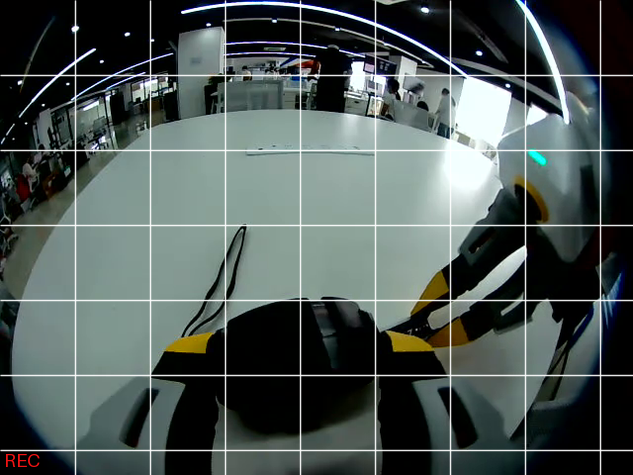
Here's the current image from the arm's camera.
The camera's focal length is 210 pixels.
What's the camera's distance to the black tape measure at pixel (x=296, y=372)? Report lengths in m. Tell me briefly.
Depth: 0.066 m.
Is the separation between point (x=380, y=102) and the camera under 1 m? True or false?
False
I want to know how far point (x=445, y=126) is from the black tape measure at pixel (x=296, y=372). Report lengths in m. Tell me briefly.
They're about 4.741 m apart.
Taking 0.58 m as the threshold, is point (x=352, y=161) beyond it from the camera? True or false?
False
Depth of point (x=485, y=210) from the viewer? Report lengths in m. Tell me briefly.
Somewhere near 0.363 m.
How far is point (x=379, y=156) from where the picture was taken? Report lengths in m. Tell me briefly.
It's 0.461 m away.
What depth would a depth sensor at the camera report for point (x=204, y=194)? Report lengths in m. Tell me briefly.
Around 0.267 m.
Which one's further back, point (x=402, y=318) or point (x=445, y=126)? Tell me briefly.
Point (x=445, y=126), it's more distant.
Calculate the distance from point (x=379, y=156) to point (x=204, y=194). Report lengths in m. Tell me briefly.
About 0.402 m.
